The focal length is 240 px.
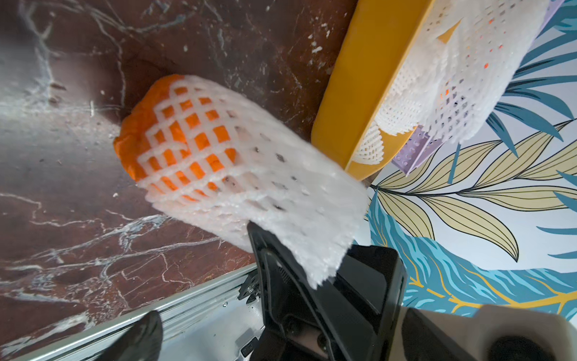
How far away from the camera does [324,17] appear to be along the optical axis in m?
0.197

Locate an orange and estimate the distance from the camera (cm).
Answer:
(138, 130), 11.6 cm

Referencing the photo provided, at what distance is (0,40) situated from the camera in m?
0.091

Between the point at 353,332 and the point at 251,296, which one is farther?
the point at 251,296

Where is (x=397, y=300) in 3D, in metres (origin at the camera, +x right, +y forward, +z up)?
(0.065, 0.148, -0.068)

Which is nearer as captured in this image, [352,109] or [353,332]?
[353,332]

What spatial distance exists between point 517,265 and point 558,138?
0.868ft

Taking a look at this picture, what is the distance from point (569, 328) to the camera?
87mm

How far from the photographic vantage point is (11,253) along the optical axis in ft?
0.457

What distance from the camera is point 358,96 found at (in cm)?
21.7

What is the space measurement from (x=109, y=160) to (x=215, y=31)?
9.8 cm

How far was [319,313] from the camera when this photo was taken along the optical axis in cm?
11.4

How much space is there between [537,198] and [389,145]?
0.442 meters

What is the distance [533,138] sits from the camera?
541 millimetres

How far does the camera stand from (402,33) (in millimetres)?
178

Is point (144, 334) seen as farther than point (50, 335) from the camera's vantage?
No

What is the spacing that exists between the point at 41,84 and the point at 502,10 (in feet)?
0.989

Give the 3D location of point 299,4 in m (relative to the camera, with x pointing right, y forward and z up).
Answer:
(0.008, 0.174, 0.117)
